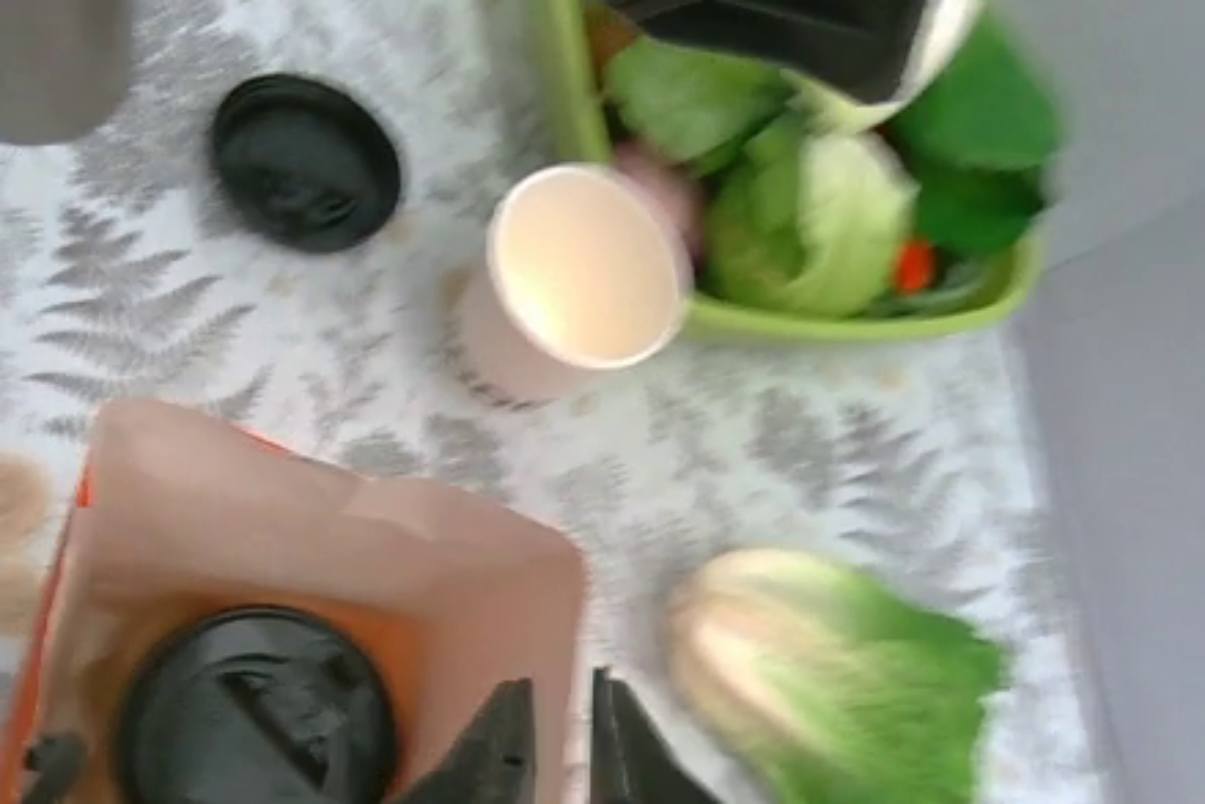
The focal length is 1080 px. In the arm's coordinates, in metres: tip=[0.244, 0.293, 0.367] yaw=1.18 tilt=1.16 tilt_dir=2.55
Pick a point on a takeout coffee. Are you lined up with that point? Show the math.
Takeout coffee: pixel (256, 739)
Where the gripper would land if lowered vertically: (293, 772)
Error right in the image ≈ -0.012 m
Error up in the image ≈ 0.010 m
Image right, in the arm's axes = (cos(yaw), sin(yaw)) = (cos(1.18), sin(1.18)) = (0.381, 0.925)
Image up, in the arm's axes = (-sin(yaw), cos(yaw)) = (-0.925, 0.381)
Move = error right × image right + error up × image up = -0.012 × (0.381, 0.925) + 0.010 × (-0.925, 0.381) = (-0.014, -0.007) m
Goal = tip + move = (0.244, 0.293) + (-0.014, -0.007) = (0.230, 0.286) m
Length of the move = √((-0.014)² + (-0.007)²) = 0.016 m
Lined up (within 0.02 m)? 0.016 < 0.02, so yes
